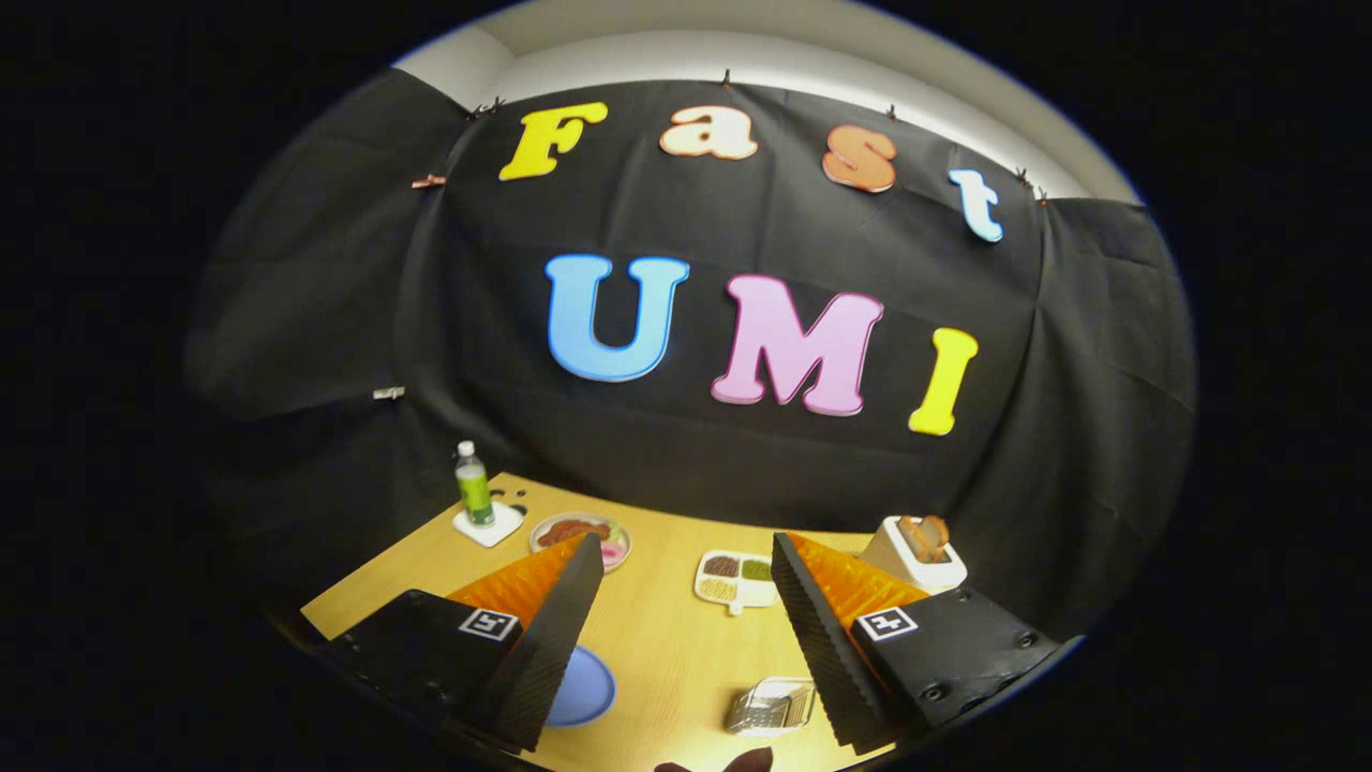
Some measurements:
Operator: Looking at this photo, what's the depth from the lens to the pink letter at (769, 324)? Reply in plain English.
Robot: The distance between the lens and the pink letter at (769, 324) is 71.2 cm.
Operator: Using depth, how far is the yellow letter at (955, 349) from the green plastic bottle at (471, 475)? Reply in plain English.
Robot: The yellow letter at (955, 349) and the green plastic bottle at (471, 475) are 113.4 cm apart.
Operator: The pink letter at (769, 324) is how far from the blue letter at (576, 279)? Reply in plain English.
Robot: The distance separating the blue letter at (576, 279) and the pink letter at (769, 324) is roughly 44.1 cm.
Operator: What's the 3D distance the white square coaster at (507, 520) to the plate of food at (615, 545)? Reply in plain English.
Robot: The distance separating the white square coaster at (507, 520) and the plate of food at (615, 545) is roughly 25.7 cm.
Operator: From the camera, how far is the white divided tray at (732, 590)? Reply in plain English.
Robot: The camera's distance to the white divided tray at (732, 590) comes out to 53.8 cm.
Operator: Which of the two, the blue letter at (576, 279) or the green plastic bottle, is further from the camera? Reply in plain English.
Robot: Of the two, the blue letter at (576, 279) and the green plastic bottle, the farther is the blue letter.
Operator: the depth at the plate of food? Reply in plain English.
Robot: Relative to the camera, the plate of food sits at a depth of 64.6 cm.
